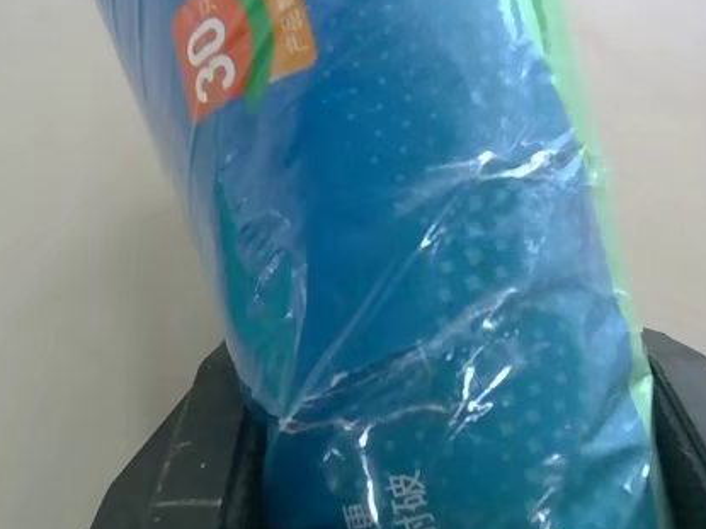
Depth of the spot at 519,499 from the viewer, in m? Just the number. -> 0.059
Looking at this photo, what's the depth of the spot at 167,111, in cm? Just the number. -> 7.7
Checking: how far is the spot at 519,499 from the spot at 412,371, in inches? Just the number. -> 0.6
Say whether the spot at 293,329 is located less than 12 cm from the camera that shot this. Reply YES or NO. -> YES
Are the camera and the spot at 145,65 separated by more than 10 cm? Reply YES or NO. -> NO
